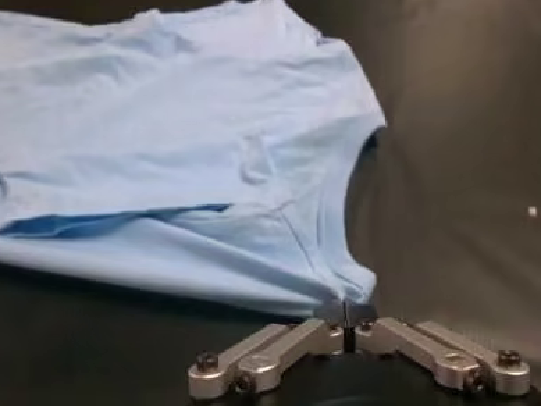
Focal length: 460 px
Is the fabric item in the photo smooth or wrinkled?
Wrinkled, with visible creases
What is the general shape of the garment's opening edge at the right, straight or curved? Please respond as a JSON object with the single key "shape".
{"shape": "curved"}
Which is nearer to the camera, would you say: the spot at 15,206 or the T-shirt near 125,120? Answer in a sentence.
Between the spot at 15,206 and the T-shirt near 125,120, the one closer to the camera is the spot at 15,206.
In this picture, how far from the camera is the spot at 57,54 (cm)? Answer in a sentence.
From where the picture was taken, the spot at 57,54 is about 42.1 cm away.
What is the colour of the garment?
Light blue
